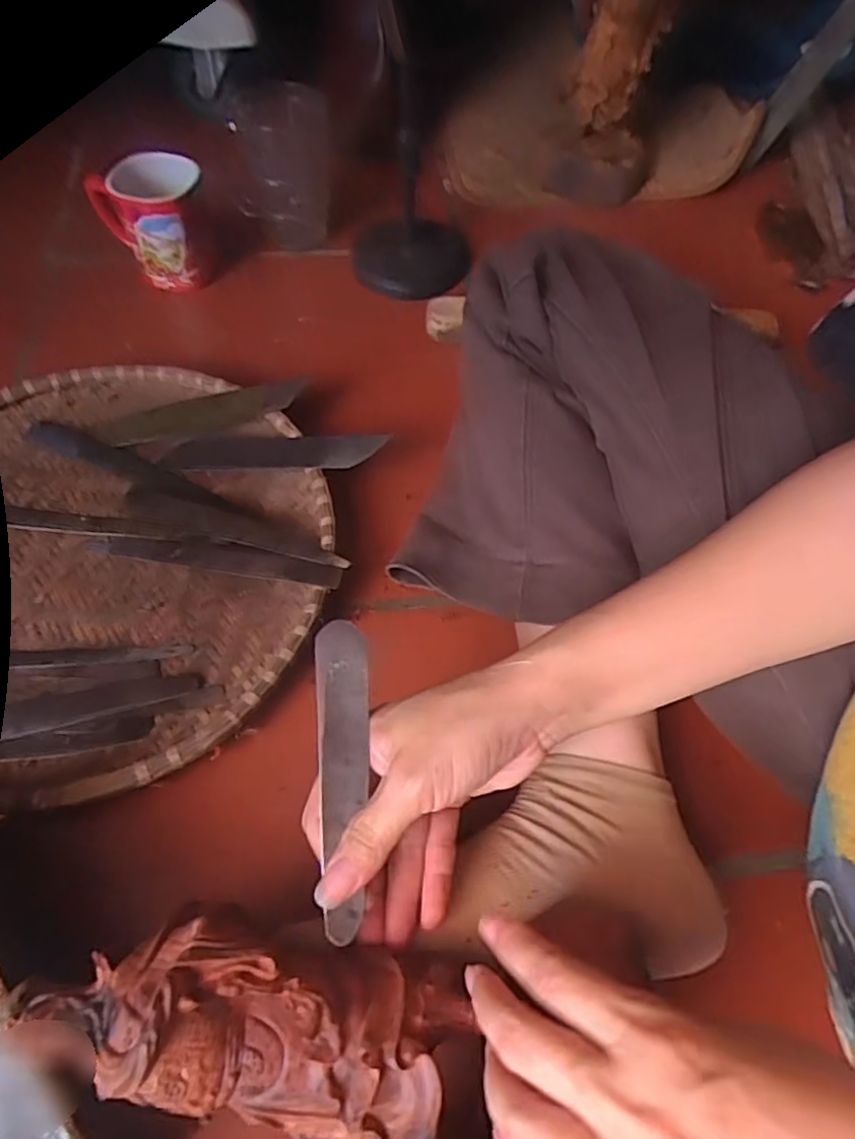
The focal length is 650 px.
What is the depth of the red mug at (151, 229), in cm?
60.5
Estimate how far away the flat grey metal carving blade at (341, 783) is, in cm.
28.7
